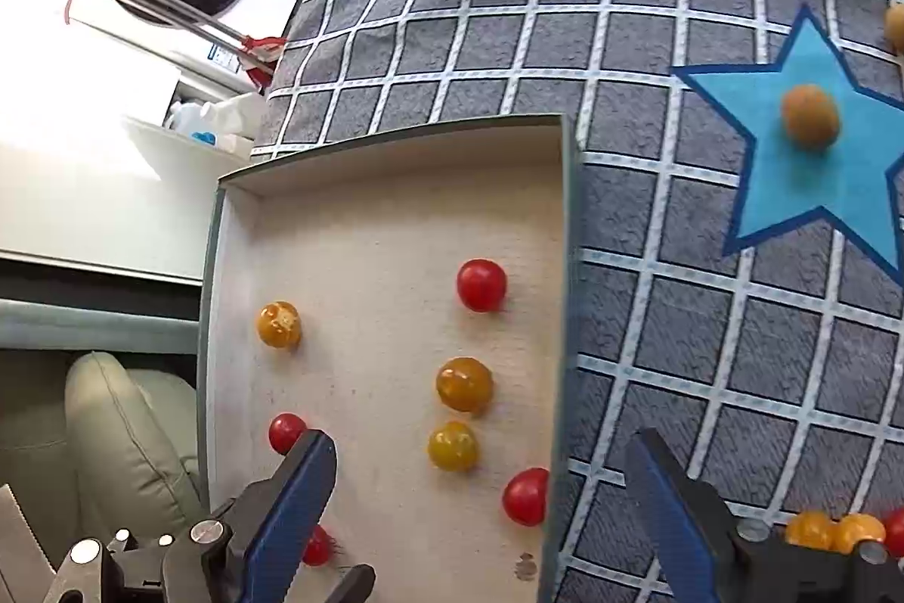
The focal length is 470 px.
[INFO] the small red tomato located at (479, 279) width (millimeters): 20
[INFO] depth reading for the small red tomato located at (479, 279) (millimeters): 187
[INFO] direct distance the small red tomato located at (479, 279)–the blue star located at (790, 187) (millimeters): 137
[INFO] depth of the blue star located at (790, 187) (millimeters): 155
